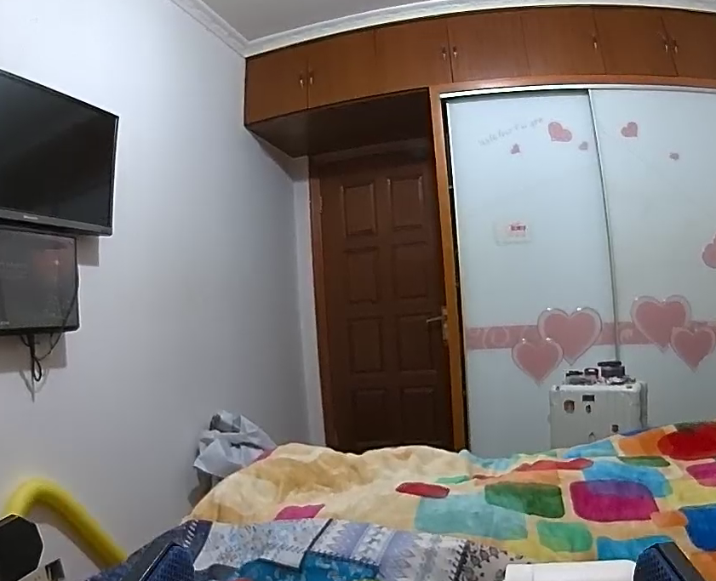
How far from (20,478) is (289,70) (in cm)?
233.3

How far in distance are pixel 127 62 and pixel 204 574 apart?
1.88 meters

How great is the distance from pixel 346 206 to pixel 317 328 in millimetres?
769

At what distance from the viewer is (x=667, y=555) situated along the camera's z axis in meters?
0.09

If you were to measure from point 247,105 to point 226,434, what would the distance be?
1.77m

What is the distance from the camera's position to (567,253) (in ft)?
7.30

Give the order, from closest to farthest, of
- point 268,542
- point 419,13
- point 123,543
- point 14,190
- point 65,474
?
1. point 268,542
2. point 14,190
3. point 65,474
4. point 123,543
5. point 419,13

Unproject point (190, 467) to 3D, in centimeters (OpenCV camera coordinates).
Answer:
(-69.7, 68.9, 198.3)

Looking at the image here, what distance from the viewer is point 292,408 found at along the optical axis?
2954 mm

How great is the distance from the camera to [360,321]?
10.270 feet

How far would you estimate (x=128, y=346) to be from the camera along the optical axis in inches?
69.42

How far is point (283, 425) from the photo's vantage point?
2.82m

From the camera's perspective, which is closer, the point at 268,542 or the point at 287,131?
the point at 268,542

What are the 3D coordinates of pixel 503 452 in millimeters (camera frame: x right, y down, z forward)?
(658, 721, 2237)

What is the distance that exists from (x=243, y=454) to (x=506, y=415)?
3.835ft

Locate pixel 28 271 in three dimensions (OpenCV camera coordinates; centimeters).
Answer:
(-93.0, -10.2, 128.6)

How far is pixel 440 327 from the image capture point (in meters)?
2.95

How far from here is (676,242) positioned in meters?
2.05

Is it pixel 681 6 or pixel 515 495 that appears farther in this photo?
pixel 681 6

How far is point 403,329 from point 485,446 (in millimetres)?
953

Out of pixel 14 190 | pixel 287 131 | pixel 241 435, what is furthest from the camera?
pixel 287 131

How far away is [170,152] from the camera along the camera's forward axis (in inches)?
83.41

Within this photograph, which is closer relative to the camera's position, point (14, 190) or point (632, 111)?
point (14, 190)
